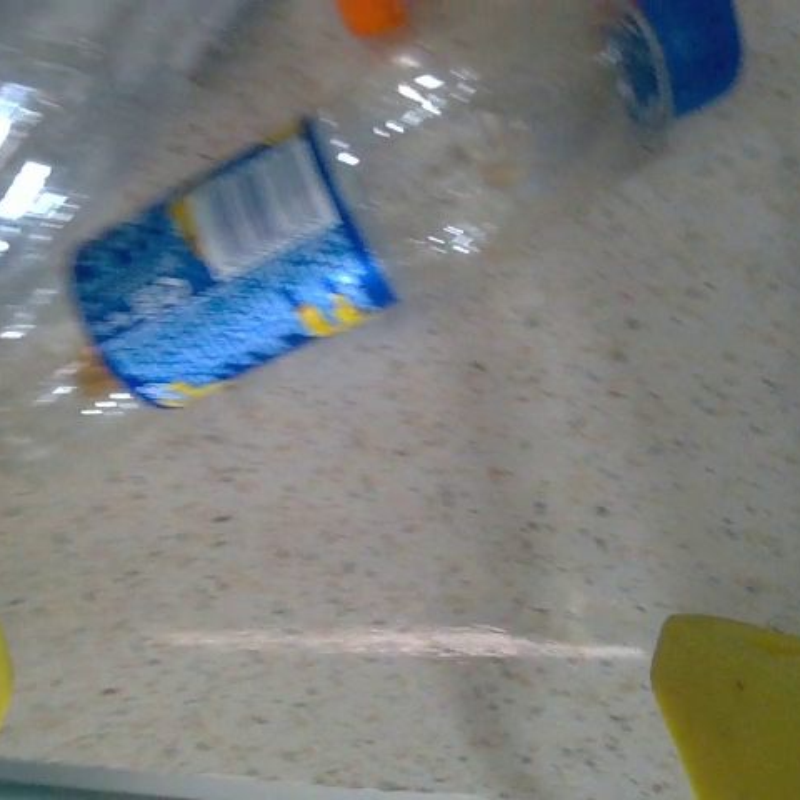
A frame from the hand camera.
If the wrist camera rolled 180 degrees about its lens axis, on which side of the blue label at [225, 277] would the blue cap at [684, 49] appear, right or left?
left
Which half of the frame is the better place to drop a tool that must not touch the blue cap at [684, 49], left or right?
left
